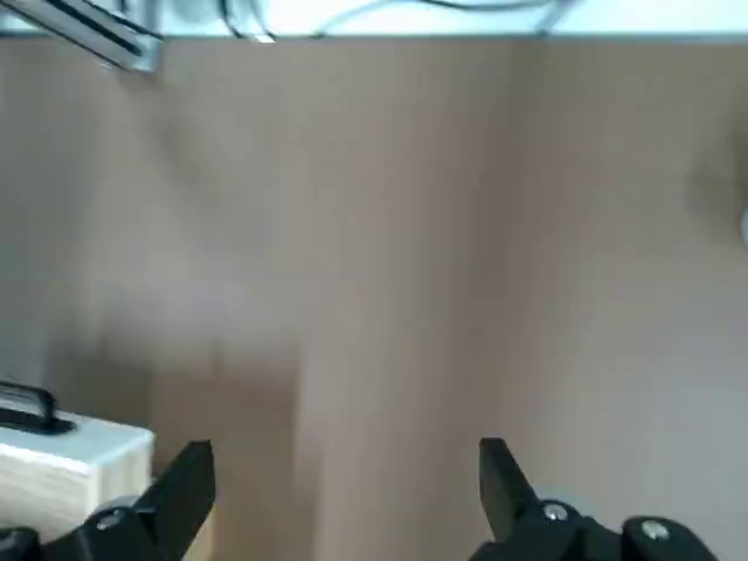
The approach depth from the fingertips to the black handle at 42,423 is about 25 centimeters.
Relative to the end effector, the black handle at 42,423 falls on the left.
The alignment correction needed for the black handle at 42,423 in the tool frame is 31 centimeters to the left and 11 centimeters down.
